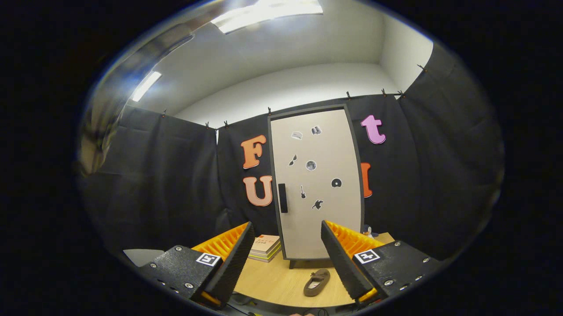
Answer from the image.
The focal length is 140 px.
At what distance from the camera does the point at column 278, row 113 appear? 49 inches.
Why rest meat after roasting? So it keeps its juices
What distance separates the shut shoe cabinet door at column 317, row 184 from the point at column 184, row 160? 43 inches.
how far away is the point at column 184, row 160 from the camera in this shot 40 inches.
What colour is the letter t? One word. Pink
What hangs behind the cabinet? Black fabric hangs behind it like a curtain.
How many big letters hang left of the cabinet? Two letters
